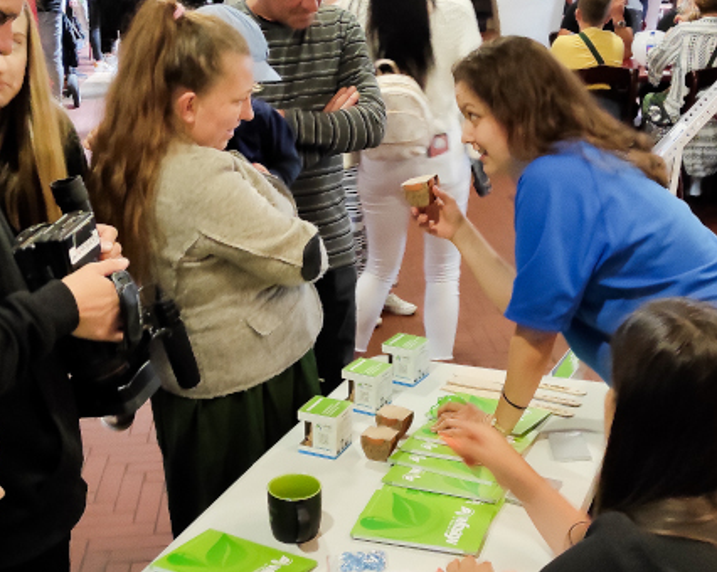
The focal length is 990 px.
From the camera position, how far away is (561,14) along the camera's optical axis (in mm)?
10057

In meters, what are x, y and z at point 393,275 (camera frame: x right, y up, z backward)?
(0.15, 0.04, -4.17)

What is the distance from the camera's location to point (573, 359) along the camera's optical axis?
2.93 m

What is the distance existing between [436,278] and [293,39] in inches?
52.7

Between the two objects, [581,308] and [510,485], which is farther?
[581,308]

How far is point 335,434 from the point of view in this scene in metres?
2.12

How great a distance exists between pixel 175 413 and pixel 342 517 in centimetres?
60

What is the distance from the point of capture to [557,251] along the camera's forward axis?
202 centimetres

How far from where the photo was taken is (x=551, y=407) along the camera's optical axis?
2.30 m

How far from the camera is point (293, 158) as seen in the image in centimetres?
284

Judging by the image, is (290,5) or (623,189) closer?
(623,189)

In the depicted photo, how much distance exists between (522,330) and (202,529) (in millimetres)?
757

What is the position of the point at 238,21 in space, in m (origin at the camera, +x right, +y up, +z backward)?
(-0.32, 0.70, -2.69)

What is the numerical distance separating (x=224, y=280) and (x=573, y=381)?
891 millimetres

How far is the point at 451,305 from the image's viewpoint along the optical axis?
13.7 feet

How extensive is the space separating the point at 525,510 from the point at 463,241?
82cm

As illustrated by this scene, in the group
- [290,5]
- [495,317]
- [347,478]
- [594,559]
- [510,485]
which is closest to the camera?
[594,559]

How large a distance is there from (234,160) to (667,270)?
0.97 m

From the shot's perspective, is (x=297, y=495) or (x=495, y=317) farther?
(x=495, y=317)

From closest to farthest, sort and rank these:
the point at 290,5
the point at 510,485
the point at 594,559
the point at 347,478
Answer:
1. the point at 594,559
2. the point at 510,485
3. the point at 347,478
4. the point at 290,5

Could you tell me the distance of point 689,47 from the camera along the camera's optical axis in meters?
6.69

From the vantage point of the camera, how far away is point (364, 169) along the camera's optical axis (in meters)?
3.93

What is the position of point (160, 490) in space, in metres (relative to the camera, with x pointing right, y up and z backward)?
(-0.72, -0.75, -3.66)
